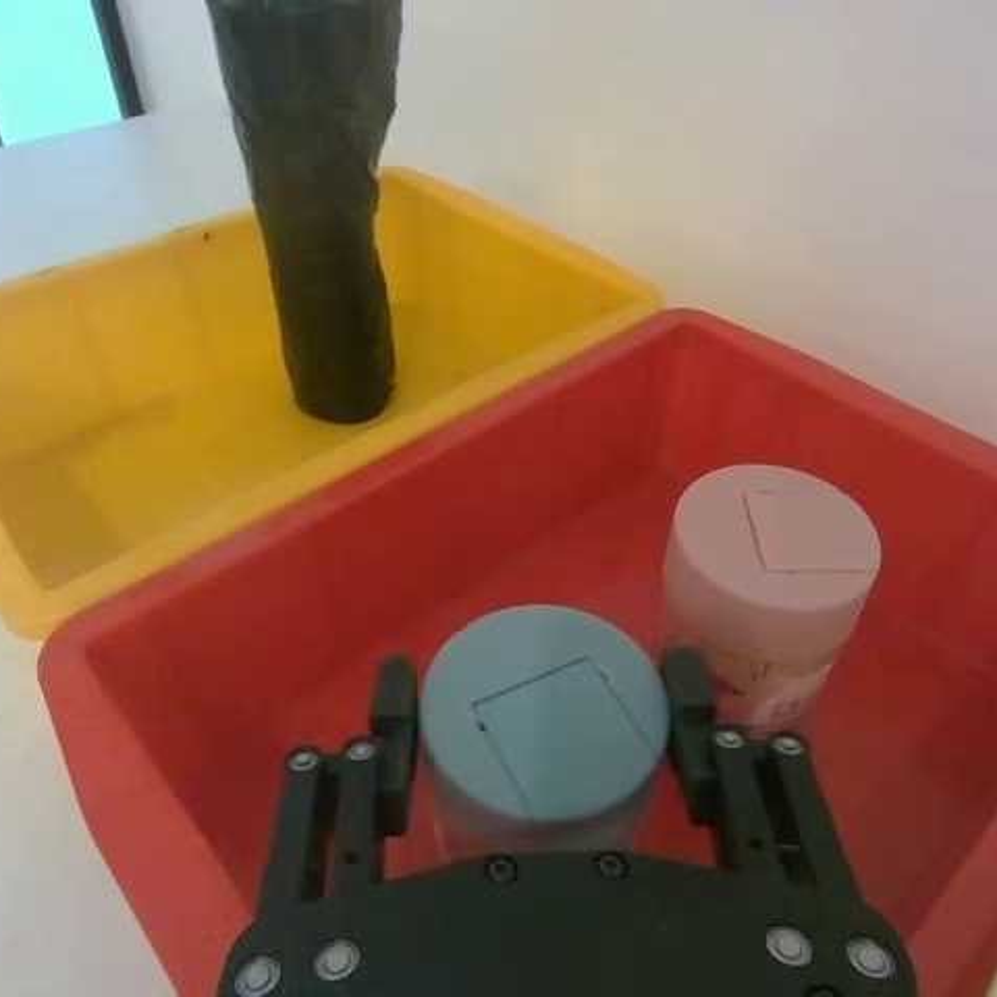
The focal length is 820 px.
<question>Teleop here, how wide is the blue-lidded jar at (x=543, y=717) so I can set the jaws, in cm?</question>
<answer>4.9</answer>
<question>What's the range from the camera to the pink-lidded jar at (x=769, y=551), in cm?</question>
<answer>19.2</answer>
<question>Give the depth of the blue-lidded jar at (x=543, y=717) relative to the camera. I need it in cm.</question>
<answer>16.1</answer>
